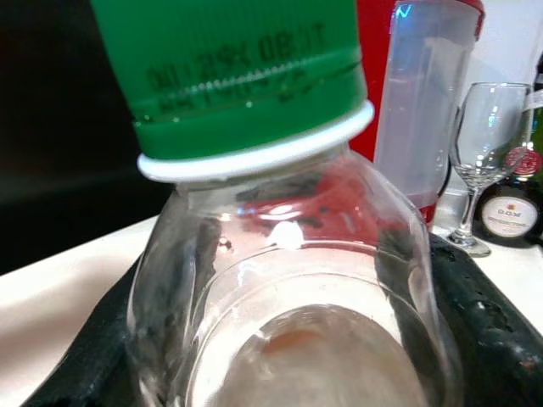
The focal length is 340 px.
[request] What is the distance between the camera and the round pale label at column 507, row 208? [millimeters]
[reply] 421
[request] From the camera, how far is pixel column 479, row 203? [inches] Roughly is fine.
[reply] 17
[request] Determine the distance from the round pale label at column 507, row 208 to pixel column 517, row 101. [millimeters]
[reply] 129
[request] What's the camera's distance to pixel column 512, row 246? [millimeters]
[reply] 434
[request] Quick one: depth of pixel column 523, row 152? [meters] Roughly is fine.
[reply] 0.41
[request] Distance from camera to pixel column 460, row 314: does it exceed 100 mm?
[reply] No
